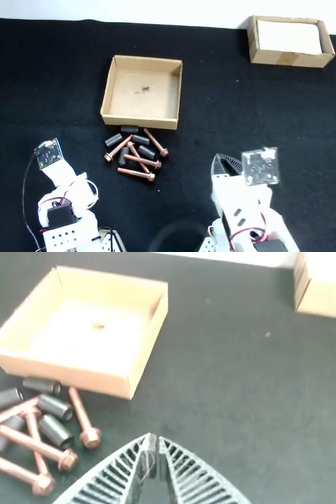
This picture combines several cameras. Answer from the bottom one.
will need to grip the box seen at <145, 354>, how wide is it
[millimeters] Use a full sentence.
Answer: Edge to edge, the box seen at <145, 354> spans 165 mm.
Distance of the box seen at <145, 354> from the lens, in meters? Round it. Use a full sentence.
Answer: The camera sees the box seen at <145, 354> at a depth of 0.32 m.
